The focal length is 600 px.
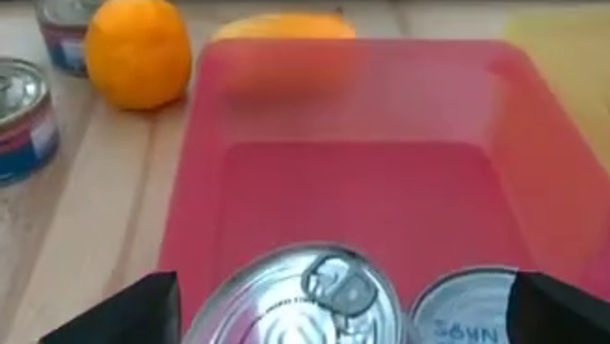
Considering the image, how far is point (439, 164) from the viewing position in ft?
1.25

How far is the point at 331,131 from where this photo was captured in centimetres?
38.9

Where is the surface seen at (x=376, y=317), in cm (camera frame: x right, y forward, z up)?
(2.4, 20.3, -4.9)

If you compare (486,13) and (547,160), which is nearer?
(547,160)

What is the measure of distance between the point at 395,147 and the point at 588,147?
0.445 ft

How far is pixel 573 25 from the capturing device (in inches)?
16.22

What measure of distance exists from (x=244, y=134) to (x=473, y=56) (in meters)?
0.15

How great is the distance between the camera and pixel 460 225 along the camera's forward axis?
0.34 metres

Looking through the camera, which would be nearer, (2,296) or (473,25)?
(2,296)

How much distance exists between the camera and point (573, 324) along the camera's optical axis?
0.277ft

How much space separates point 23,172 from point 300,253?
209mm

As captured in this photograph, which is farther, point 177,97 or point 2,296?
point 177,97

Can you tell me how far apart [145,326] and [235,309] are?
0.14 m

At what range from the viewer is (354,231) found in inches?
13.04

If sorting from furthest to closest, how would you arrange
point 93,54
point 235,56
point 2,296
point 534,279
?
point 93,54
point 235,56
point 2,296
point 534,279

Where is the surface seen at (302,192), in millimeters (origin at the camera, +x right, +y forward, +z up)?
(-2, 355, -12)

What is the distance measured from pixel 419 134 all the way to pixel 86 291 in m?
0.23

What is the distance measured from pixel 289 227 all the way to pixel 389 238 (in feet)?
0.18

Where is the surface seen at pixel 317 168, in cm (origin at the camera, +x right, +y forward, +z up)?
(0.7, 37.3, 0.2)

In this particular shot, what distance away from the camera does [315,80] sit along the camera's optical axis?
367 millimetres

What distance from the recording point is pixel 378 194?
1.168 ft

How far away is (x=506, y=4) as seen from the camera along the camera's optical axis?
1.956ft

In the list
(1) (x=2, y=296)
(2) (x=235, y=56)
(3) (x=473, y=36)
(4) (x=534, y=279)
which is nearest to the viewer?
(4) (x=534, y=279)
